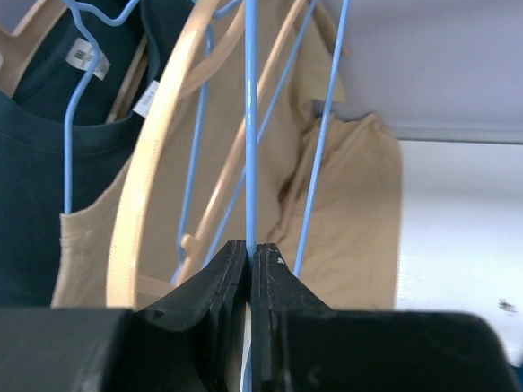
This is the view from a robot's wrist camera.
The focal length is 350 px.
Q: Along the optical axis, what's the offset from pixel (106, 237) to pixel (287, 141)?
A: 11.7 inches
Q: Along the optical axis, what's the offset from pixel (25, 46) to pixel (343, 244)?
A: 12.1 inches
Q: Along the optical axis, what's the offset from pixel (54, 164) to pixel (492, 250)?
A: 8.9 inches
Q: distance from camera to pixel (307, 165)?
A: 23.8 inches
Q: Pixel (106, 237) to pixel (307, 165), how far?
A: 16.2 inches
